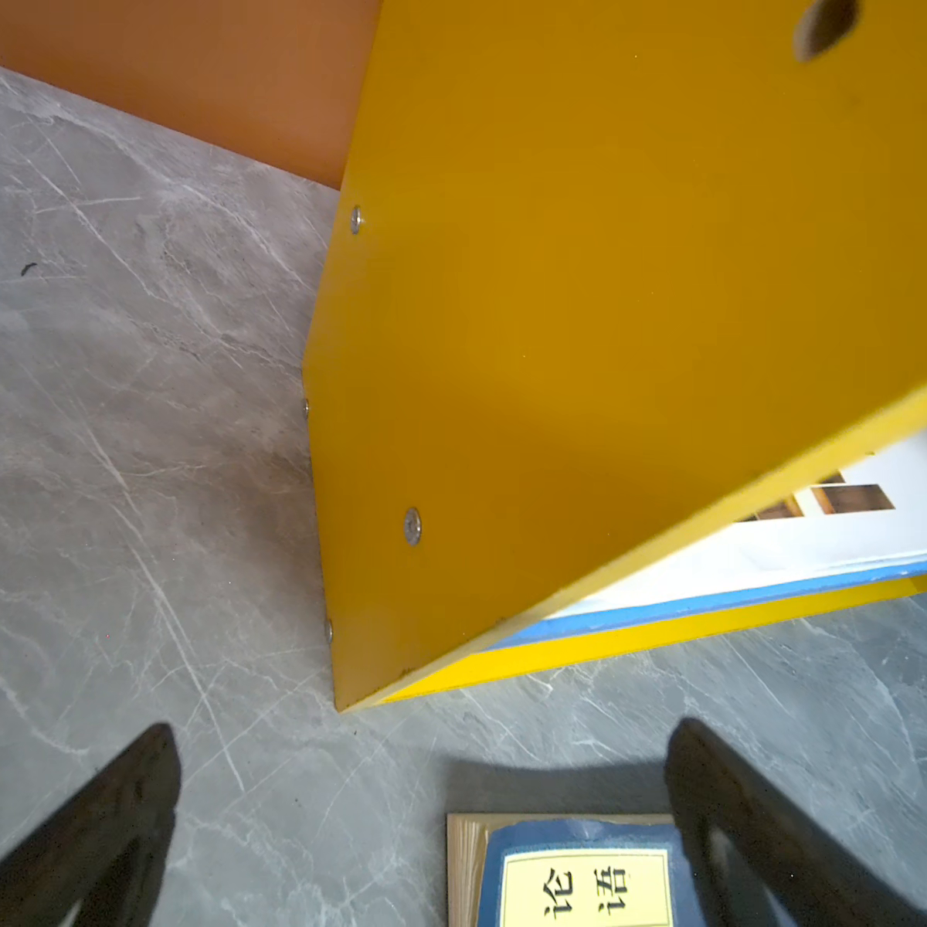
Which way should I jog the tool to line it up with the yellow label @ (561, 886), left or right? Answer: right
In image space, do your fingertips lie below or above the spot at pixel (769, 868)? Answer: above
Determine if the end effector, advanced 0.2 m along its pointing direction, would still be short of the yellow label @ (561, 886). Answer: no
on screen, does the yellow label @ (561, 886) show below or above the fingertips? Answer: below
